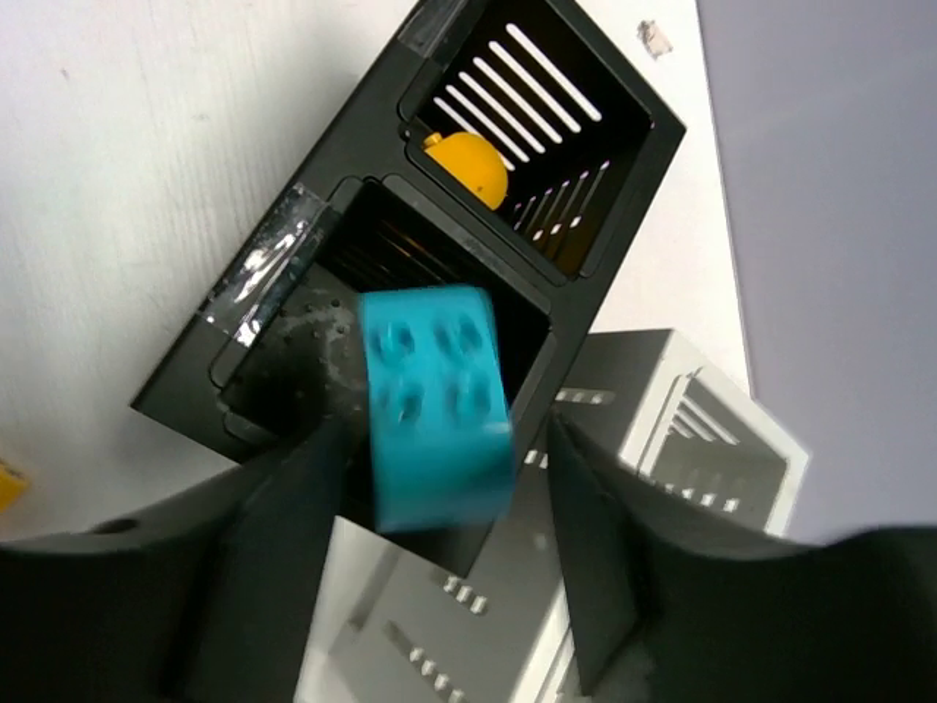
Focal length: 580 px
The camera sees the blurred teal lego at (437, 403) at a depth of 0.134 m.
A grasp on the blurred teal lego at (437, 403) requires a jaw opening of about 0.032 m.
From the viewpoint of this photo, the black container at (614, 221) is 0.205 m away.
As for the orange lego at (469, 164) and the white container at (666, 425), the farther away is the orange lego.
The longest side of the blurred teal lego at (437, 403) is approximately 0.061 m.
